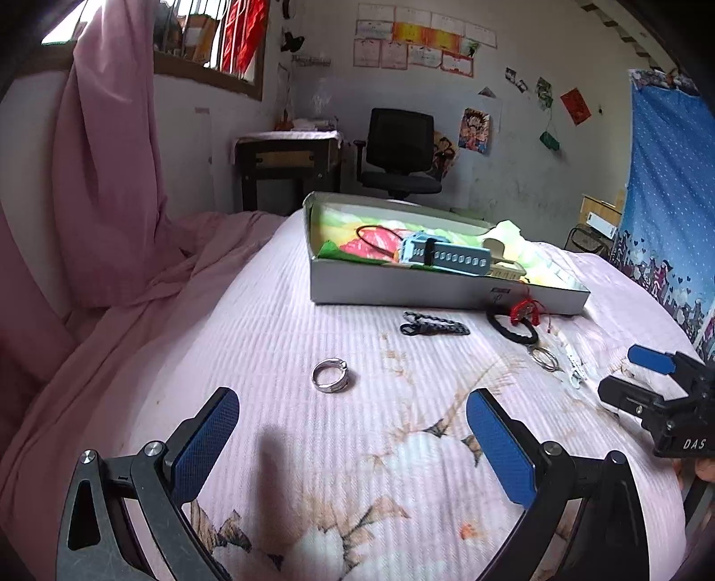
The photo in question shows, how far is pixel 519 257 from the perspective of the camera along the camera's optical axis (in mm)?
381

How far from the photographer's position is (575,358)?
0.654ft

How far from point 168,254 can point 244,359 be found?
1.646 ft

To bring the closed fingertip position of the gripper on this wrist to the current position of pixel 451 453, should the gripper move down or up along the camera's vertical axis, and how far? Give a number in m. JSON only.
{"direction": "down", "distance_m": 0.030}

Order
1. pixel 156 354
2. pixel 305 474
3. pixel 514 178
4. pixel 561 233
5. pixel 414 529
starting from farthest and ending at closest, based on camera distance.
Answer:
pixel 561 233 → pixel 514 178 → pixel 156 354 → pixel 305 474 → pixel 414 529

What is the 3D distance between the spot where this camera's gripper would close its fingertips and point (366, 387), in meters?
0.01

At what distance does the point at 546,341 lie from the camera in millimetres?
205

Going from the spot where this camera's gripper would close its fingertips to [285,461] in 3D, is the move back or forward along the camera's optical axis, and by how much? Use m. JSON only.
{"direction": "back", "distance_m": 0.023}

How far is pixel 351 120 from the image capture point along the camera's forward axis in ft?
5.56

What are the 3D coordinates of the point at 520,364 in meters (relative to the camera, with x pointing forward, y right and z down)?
(0.163, 0.116, 0.037)

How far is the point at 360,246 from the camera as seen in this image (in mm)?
305

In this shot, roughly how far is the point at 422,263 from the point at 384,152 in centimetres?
177.0

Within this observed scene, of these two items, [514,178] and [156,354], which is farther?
[514,178]

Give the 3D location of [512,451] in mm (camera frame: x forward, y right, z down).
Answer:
(67, 50, 44)

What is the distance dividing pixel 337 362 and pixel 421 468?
0.08 m

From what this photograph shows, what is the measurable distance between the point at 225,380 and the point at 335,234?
0.753 ft

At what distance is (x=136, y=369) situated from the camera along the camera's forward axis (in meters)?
0.25

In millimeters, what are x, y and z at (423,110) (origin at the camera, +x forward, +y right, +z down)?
(1636, 539, -1532)

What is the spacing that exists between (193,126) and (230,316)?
784 millimetres

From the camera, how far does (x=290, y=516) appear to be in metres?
0.09

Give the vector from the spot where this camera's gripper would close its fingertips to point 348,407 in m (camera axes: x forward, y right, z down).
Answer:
(0.001, -0.002, 0.013)

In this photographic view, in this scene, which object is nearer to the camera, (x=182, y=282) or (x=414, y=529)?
(x=414, y=529)

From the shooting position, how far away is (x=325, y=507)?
0.298ft

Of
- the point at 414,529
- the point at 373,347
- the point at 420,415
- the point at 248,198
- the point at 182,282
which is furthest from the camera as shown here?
the point at 248,198

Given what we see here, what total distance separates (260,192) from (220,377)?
3.852 ft

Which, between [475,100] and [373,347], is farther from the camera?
[475,100]

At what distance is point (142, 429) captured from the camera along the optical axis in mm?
127
